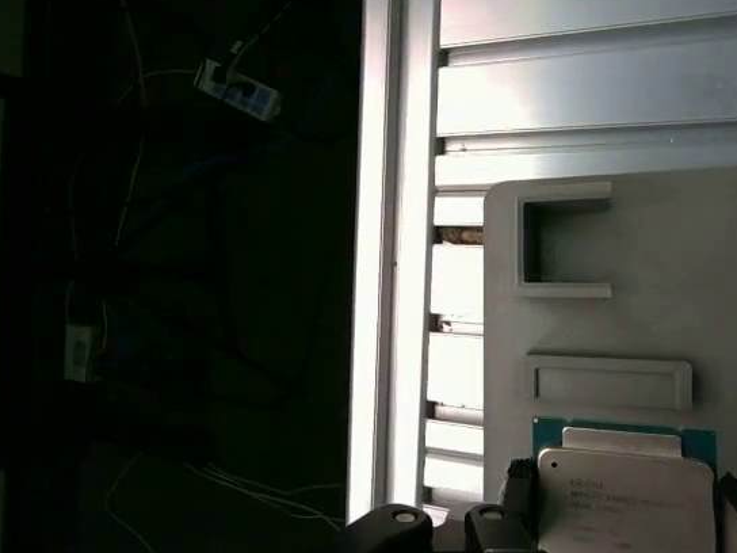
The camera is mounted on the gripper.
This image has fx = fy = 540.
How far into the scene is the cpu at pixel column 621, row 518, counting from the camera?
Maybe 0.154 meters.
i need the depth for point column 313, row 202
Close to 1.083 meters.
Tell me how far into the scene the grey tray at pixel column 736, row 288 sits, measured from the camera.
Roughly 0.190 meters from the viewpoint.
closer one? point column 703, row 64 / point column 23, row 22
That would be point column 703, row 64.
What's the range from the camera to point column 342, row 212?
Approximately 1.065 meters.
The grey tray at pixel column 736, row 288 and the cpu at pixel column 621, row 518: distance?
They're about 0.094 meters apart.
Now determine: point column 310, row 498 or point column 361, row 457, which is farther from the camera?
The farther one is point column 310, row 498.
